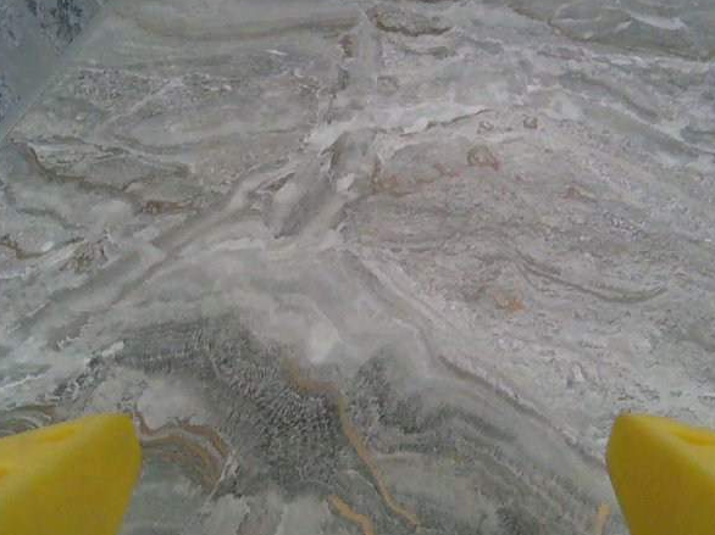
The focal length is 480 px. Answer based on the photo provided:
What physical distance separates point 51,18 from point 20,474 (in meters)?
0.411

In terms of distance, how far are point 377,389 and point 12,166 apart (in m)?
0.207

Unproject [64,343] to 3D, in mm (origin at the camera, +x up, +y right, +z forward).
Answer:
(-27, -104, 170)

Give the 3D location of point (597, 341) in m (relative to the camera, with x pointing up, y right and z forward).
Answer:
(-0.025, 0.079, 0.157)

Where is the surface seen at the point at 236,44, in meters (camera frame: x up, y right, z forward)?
(0.131, -0.071, 0.278)

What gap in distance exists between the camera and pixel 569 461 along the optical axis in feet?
0.447

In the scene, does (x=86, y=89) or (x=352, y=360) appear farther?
(x=86, y=89)

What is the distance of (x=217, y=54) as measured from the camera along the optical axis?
0.274 metres

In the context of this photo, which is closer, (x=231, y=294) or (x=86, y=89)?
(x=231, y=294)

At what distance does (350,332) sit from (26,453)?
4.07 inches

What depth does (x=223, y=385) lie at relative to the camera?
0.514ft

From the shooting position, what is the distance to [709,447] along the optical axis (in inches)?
2.91

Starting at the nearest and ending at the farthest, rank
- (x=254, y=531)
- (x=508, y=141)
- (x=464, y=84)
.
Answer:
(x=254, y=531)
(x=508, y=141)
(x=464, y=84)

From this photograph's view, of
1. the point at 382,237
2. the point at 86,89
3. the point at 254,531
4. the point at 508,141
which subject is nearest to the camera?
the point at 254,531

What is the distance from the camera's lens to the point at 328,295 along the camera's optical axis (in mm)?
174

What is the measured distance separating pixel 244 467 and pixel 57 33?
0.386m

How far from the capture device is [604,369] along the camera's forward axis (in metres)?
0.151

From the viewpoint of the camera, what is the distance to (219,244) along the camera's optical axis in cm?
19.2

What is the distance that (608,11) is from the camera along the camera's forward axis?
0.896 ft

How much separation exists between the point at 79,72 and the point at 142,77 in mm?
40

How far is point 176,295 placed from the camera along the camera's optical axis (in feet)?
0.587

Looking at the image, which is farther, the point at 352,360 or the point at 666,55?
the point at 666,55

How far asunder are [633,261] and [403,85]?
0.139m
